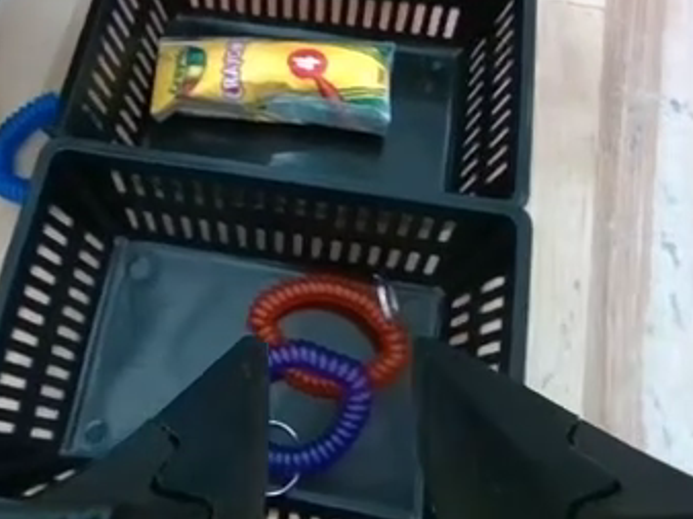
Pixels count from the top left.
Question: Estimate the yellow pack @ column 273, row 83's real width, not how big it looks in the image. (Unit: centimetres) Just the number.
Answer: 3

Question: The yellow pack @ column 273, row 83 — real length in centimetres? Just the number.
Answer: 9

Question: What's the camera depth reading for the purple coil @ column 312, row 417 in centimetres? Just the number.
Answer: 23

Question: Estimate the real-world distance between the purple coil @ column 312, row 417 and the red coil @ column 324, row 331. (Unit: centimetres) Just the number.
Answer: 3

